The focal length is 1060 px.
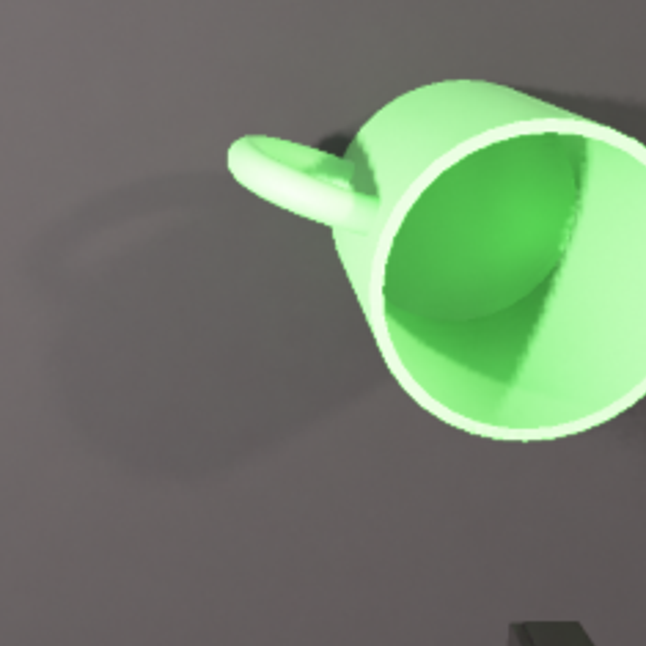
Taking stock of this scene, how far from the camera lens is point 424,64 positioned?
0.318 meters

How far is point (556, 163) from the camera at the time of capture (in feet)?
1.076

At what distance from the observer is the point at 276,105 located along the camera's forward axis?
0.318 m

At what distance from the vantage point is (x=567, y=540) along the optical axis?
14.78 inches

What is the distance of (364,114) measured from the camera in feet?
1.054

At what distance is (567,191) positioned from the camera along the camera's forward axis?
1.087 feet

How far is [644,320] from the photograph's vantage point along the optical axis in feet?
0.902

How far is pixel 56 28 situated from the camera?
304mm
